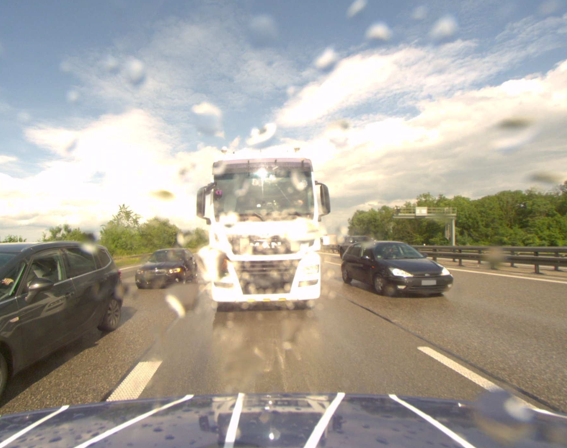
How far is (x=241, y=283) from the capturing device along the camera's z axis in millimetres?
5986

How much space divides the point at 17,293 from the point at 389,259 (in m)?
9.78

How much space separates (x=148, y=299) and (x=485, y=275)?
13228 millimetres

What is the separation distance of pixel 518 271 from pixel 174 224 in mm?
58565

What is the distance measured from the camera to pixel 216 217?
280 inches

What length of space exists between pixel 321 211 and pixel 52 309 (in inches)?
204

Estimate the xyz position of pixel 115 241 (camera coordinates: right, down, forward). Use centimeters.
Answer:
(-2127, 215, 3423)

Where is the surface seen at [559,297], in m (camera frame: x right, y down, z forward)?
(6.90, 1.91, 8.52)

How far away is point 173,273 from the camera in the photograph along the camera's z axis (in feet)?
32.1

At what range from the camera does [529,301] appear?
26.4ft

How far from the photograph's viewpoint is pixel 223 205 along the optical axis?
24.2ft

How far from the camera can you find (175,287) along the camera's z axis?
32.3ft

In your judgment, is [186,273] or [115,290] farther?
[186,273]

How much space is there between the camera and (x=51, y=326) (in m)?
3.12

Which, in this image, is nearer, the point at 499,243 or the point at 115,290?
the point at 115,290

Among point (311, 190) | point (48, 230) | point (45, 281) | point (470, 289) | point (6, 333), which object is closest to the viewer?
point (6, 333)

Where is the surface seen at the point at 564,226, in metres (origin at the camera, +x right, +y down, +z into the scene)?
(64.88, 1.05, 80.18)

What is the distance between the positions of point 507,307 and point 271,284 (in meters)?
5.36

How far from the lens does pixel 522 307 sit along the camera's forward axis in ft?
24.1

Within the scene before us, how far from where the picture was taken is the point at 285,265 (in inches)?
250

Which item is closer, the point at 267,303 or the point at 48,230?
the point at 267,303

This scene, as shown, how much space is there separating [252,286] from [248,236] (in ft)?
3.93

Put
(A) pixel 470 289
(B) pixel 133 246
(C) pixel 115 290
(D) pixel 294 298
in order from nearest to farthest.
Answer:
(C) pixel 115 290 → (D) pixel 294 298 → (A) pixel 470 289 → (B) pixel 133 246
